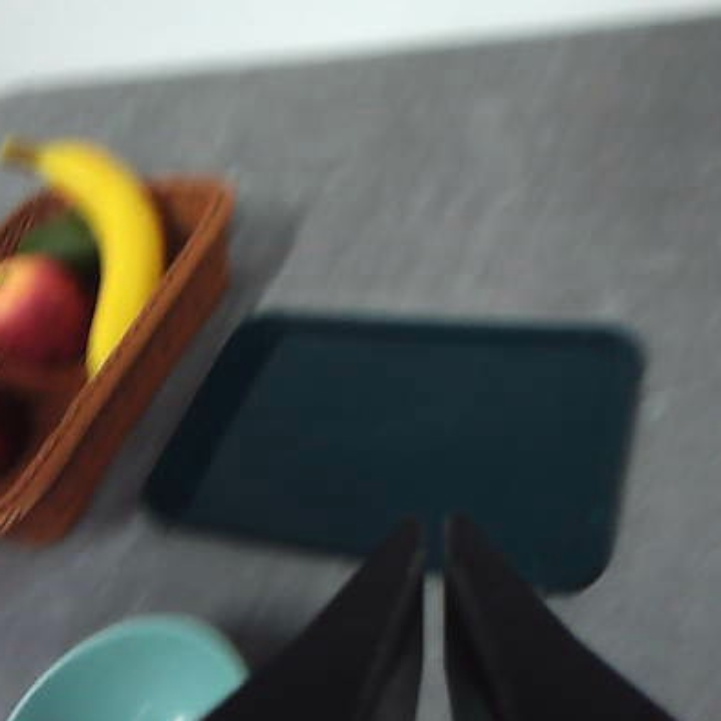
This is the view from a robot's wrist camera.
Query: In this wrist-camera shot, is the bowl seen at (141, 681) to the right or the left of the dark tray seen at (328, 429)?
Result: Left
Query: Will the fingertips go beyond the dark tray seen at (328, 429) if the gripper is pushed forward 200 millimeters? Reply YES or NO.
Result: NO
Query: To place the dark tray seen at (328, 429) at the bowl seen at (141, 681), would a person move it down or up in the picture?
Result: Down
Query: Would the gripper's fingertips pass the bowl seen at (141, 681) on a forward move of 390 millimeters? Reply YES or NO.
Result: YES
